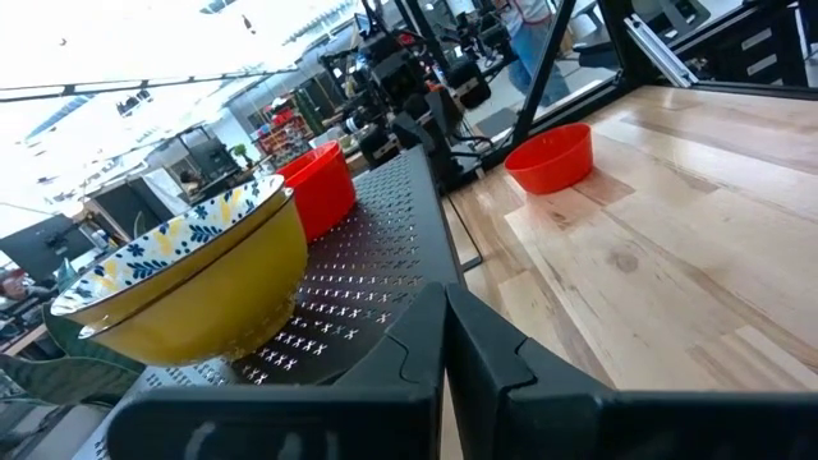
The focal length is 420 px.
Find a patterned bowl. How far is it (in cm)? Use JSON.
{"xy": [118, 276], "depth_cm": 24.3}
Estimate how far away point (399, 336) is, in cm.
7.4
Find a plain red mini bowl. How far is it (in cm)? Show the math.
Position in the image: (550, 164)
Edges: (513, 176), (591, 145)
Apparent size = √((591 − 513)² + (176 − 145)²) = 84 px
Real size ≈ 10.3 cm
Depth = focal length × real size / apparent size = 420 × 10.3 / 84 = 51.5 cm
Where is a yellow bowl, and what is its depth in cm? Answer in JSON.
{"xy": [214, 318], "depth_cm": 19.6}
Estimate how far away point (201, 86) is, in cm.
472.2
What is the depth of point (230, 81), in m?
4.74
